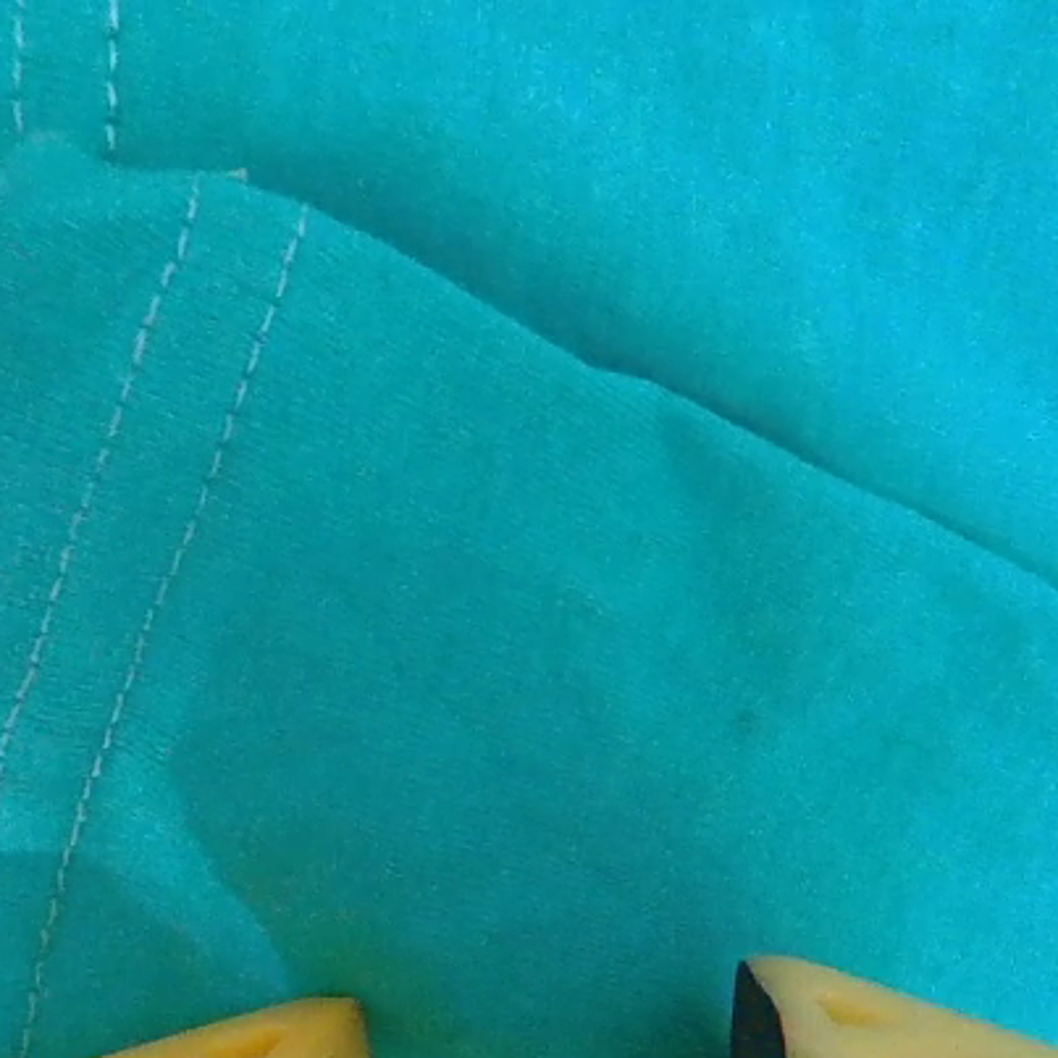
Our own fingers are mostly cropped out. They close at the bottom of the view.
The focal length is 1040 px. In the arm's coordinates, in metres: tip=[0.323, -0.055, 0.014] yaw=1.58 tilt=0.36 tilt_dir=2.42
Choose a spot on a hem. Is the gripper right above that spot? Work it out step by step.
Hem: pixel (101, 605)
Spot straight below the gripper: (543, 1014)
Offset right in the picture ~ -0.034 m
Offset up in the picture ~ 0.039 m
Picture right, in the arm's axes = (cos(yaw), sin(yaw)) = (cos(1.58), sin(1.58)) = (-0.009, 1.000)
Picture up, in the arm's axes = (-sin(yaw), cos(yaw)) = (-1.000, -0.009)
Move = offset right * picture right + offset up * picture up = -0.034 * (-0.009, 1.000) + 0.039 * (-1.000, -0.009) = (-0.039, -0.034) m
Target = tip + move = (0.323, -0.055) + (-0.039, -0.034) = (0.284, -0.089) m
Length of the move = sqrt((-0.039)**2 + (-0.034)**2) = 0.052 m
Lined up (within 0.02 m)? 0.052 >= 0.02, so no
